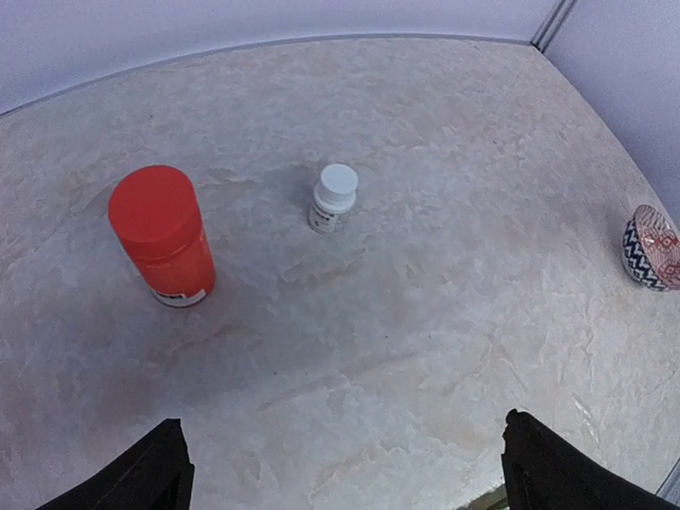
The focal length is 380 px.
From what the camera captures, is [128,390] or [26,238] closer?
[128,390]

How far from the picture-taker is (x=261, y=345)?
26.8cm

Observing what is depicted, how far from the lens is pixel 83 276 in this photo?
260 mm

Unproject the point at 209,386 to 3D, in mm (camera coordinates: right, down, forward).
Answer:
(-94, 93, 247)

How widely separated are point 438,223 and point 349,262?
101 millimetres

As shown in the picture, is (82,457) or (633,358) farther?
(633,358)

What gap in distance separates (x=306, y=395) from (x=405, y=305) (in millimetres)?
109

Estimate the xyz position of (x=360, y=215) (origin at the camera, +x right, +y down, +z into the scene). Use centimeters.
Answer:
(1.8, -3.6, 33.7)

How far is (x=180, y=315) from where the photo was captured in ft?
0.870

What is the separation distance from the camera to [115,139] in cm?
32.5

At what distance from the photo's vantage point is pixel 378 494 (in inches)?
9.13

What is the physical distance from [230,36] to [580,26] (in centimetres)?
68.6

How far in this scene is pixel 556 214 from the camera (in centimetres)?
39.5

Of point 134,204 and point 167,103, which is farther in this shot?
point 167,103

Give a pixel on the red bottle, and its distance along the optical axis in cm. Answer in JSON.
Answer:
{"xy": [162, 234], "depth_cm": 17.8}

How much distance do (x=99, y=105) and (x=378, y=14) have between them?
414mm

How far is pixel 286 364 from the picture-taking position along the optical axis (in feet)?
0.869

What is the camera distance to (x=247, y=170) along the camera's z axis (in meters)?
0.336
